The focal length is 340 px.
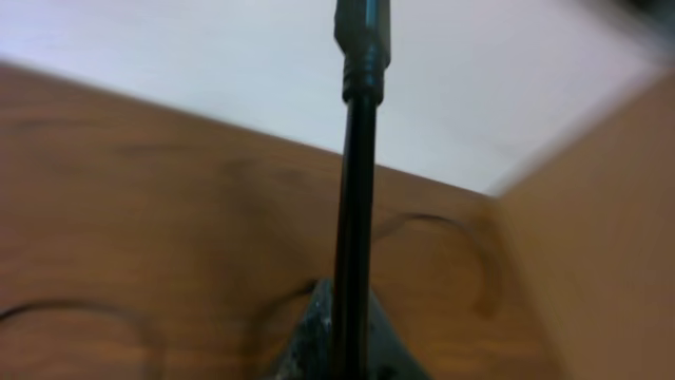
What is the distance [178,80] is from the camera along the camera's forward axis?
0.47 metres

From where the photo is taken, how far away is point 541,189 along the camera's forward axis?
65.4cm

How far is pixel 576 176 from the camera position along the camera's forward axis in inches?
23.65

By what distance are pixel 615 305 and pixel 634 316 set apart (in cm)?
2.5

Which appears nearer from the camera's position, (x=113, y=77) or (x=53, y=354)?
(x=53, y=354)

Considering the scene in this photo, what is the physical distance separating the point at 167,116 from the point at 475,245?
22.55 inches

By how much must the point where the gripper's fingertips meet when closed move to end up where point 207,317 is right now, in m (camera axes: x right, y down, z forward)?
(-0.134, 0.101, 0.264)

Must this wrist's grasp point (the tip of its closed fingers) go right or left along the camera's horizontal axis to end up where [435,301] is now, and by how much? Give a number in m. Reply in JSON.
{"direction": "right", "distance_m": 0.152}

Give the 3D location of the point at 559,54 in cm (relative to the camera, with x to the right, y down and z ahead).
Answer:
(33.3, -19.8, 50.1)

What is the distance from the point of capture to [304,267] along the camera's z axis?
1.474ft

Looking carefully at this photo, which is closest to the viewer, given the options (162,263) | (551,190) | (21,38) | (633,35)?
(162,263)

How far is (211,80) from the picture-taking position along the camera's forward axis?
47.2 cm

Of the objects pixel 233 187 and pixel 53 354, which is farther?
pixel 233 187

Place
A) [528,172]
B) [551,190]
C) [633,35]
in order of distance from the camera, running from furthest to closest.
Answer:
[528,172], [551,190], [633,35]

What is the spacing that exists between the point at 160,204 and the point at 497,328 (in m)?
0.53

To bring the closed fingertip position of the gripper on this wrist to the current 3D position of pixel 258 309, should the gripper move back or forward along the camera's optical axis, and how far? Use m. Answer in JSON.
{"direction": "forward", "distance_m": 0.294}

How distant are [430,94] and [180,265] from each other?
16.75 inches

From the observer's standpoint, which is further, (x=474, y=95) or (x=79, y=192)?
(x=474, y=95)

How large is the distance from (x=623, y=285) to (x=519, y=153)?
276 millimetres

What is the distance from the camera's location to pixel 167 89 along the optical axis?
0.47 metres

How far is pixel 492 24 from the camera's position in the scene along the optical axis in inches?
17.88

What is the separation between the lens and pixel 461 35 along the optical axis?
46.1 centimetres

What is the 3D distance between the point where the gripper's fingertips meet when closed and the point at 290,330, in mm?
325

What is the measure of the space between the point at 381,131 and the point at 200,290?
0.37m

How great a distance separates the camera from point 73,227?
0.35 m

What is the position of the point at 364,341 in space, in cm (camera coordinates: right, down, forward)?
(0.5, 2.7, 6.1)

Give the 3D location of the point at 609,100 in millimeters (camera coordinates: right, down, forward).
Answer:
(468, -149, 577)
